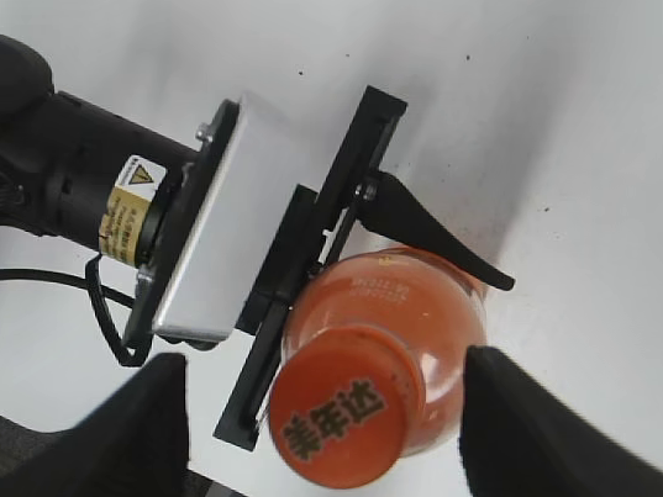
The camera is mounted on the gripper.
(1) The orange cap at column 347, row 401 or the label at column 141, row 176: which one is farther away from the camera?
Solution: label
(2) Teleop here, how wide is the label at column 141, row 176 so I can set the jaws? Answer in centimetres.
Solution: 1.5
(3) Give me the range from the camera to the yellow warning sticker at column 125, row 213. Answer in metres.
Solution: 0.227
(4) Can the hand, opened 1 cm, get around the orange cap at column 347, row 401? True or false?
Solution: false
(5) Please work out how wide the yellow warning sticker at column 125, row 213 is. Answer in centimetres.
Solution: 1.5
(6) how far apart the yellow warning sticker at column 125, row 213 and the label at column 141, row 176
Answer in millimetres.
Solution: 15
